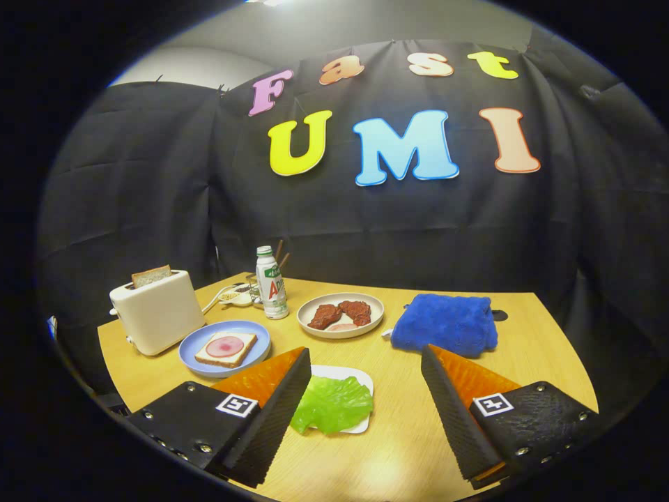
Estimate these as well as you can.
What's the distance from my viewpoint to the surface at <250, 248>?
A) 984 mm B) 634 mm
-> A
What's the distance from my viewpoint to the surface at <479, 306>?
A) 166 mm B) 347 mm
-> B
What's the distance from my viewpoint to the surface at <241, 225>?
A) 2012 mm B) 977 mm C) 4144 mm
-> B
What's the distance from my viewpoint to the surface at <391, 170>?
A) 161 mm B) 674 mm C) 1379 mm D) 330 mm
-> B
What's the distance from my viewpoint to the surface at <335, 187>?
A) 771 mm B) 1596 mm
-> A
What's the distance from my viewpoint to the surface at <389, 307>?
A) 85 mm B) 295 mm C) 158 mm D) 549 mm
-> D
